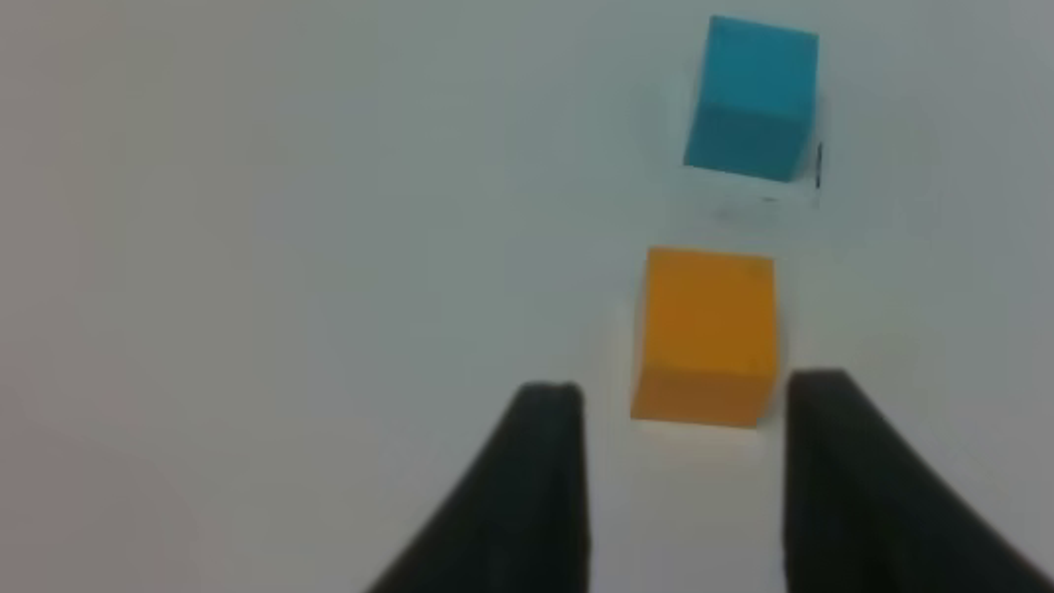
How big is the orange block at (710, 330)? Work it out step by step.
Actual span ≈ 5.4 cm
Endpoints: (701, 425), (718, 252)
Span in the image = √((718 - 701)² + (425 - 252)²) = 174 px
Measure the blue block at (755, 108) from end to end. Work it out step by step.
Actual span ≈ 5.4 cm
Endpoints: (743, 174), (771, 27)
Span in the image = √((771 - 743)² + (174 - 27)²) = 150 px
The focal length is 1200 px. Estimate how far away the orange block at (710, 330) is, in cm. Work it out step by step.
Distance from the camera = focal length · actual span / span in the image = 1200 · 5.4 / 174 = 37.2 cm
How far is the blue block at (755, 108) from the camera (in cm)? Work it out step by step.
Distance from the camera = focal length · actual span / span in the image = 1200 · 5.4 / 150 = 43.2 cm
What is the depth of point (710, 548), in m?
0.352
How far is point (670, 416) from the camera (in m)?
0.372
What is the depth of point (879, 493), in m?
0.092
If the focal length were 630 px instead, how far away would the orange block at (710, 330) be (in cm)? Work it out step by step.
Distance from the camera = focal length · actual span / span in the image = 630 · 5.4 / 174 = 19.6 cm
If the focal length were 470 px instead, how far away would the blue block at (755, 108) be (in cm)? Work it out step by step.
Distance from the camera = focal length · actual span / span in the image = 470 · 5.4 / 150 = 16.9 cm
